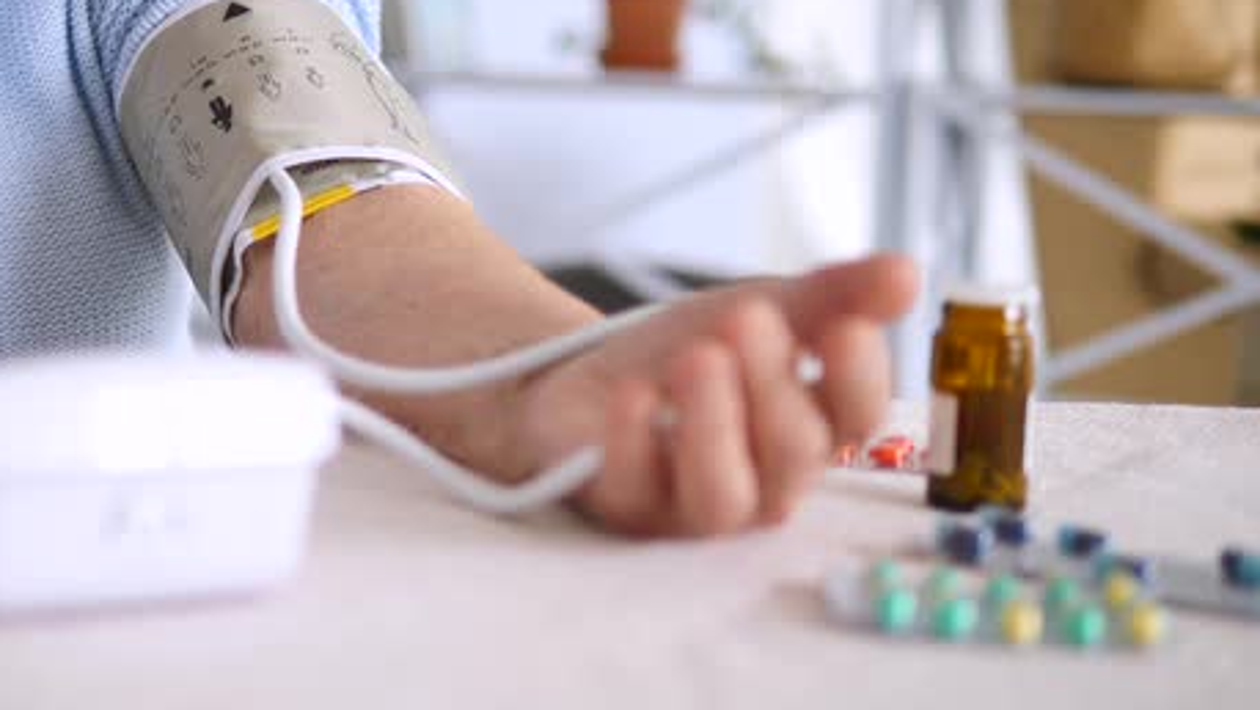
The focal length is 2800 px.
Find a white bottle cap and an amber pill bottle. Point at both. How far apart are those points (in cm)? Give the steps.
White bottle cap: at (994, 295), depth ≈ 96.4 cm
Amber pill bottle: at (980, 397), depth ≈ 96.8 cm
Gap in the image plane ≈ 3.5 cm
Depth gap = 96.8 - 96.4 = 0.4 cm
Distance = √(gap in the image plane² + depth gap²) = √(3.5² + 0.4²) = 3.5 cm
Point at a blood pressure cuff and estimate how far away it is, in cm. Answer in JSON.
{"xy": [262, 122], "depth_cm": 113.0}
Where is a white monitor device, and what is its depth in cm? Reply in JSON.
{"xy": [81, 480], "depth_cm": 79.4}
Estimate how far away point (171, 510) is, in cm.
80.9
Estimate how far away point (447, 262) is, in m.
1.072
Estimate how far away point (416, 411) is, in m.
1.014
